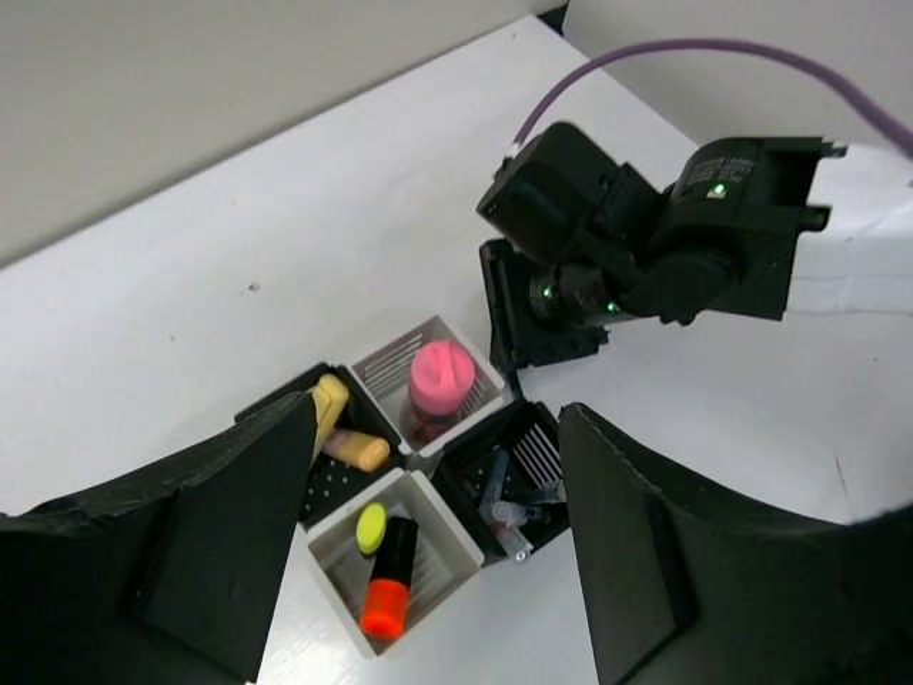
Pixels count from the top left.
Q: need width of the pink highlighter at column 442, row 374
A: My estimate is 3.8 centimetres.
Q: camera to the yellow highlighter at column 331, row 396 distance pls
A: That's 36.9 centimetres.
Q: Checking: how far is the pink highlighter at column 442, row 374 from my camera right now?
A: It's about 35.5 centimetres away.
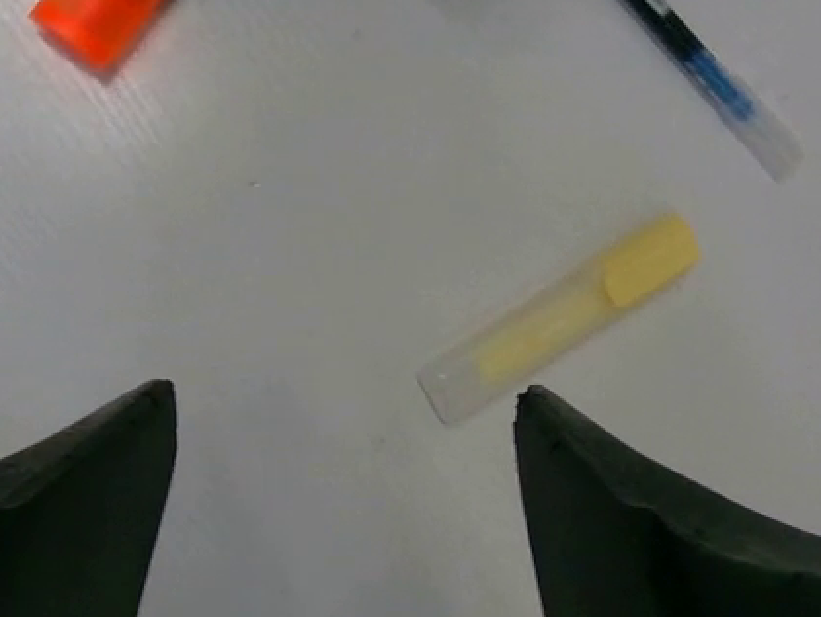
Q: need width of the yellow highlighter
A: My estimate is 2.1 centimetres.
Q: camera to the blue pen distance pls
A: That's 30.5 centimetres.
Q: Checking: how far is the yellow highlighter from my camera right now?
A: It's about 28.0 centimetres away.
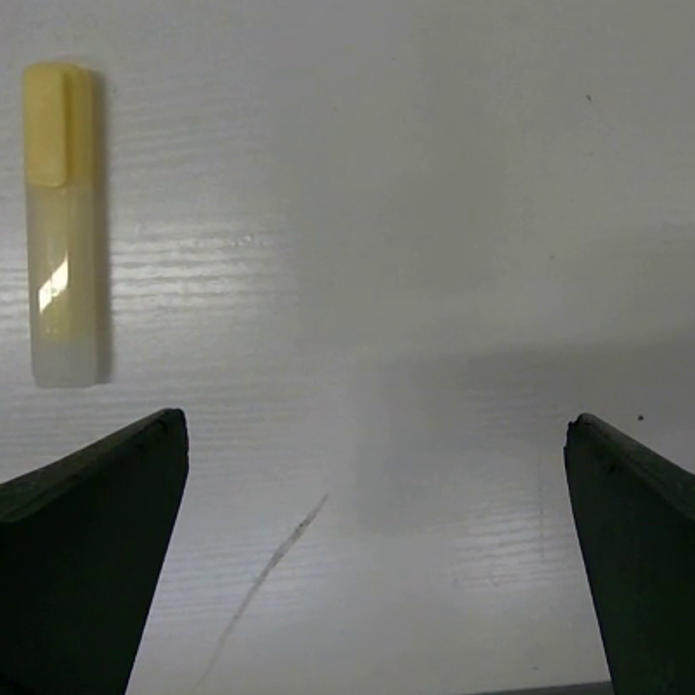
Q: camera to the yellow highlighter distance pls
A: That's 23.9 centimetres.
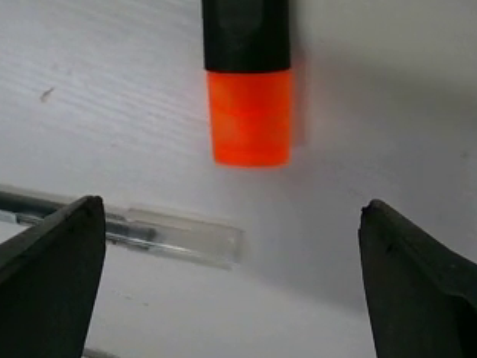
Q: camera to the orange cap distance pls
A: That's 18.5 centimetres.
